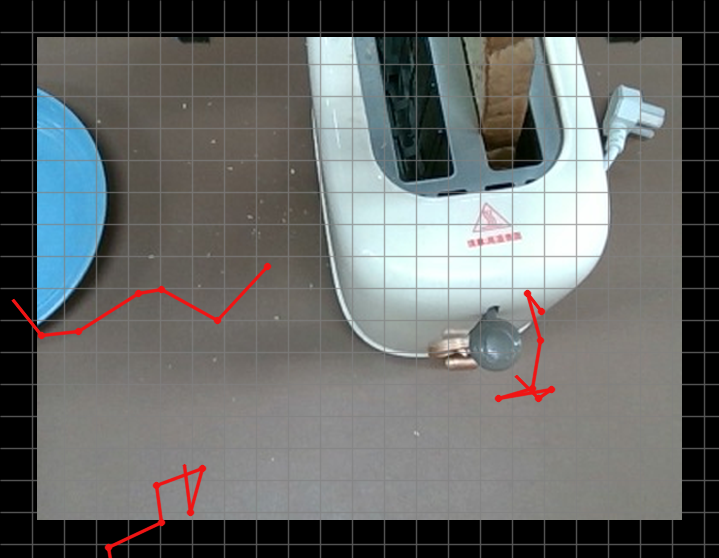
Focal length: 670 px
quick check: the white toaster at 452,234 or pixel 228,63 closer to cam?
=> the white toaster at 452,234
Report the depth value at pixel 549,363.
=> about 44.2 centimeters
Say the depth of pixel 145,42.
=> about 49.9 centimeters
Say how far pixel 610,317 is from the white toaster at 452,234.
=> about 20.9 centimeters
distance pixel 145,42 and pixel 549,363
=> about 37.5 centimeters
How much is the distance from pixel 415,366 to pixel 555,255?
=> about 17.3 centimeters
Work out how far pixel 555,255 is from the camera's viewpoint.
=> about 29.1 centimeters
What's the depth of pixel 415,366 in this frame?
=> about 44.1 centimeters
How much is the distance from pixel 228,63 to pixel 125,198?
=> about 12.7 centimeters
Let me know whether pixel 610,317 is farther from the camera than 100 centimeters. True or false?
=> false
